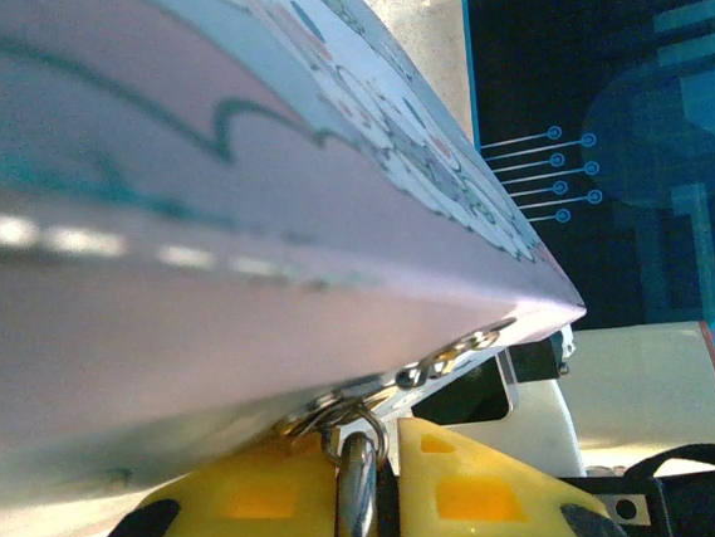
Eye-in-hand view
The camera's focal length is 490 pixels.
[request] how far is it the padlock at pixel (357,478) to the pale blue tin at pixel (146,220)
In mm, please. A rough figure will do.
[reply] 45 millimetres
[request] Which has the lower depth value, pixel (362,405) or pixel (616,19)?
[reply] pixel (362,405)
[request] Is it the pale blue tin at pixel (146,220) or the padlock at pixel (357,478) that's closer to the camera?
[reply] the pale blue tin
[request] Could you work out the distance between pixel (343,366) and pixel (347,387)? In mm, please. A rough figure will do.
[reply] 9 millimetres
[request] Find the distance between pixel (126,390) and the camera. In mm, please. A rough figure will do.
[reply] 44 millimetres
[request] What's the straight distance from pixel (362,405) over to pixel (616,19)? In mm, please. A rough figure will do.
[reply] 713 millimetres
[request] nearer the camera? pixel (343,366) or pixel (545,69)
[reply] pixel (343,366)
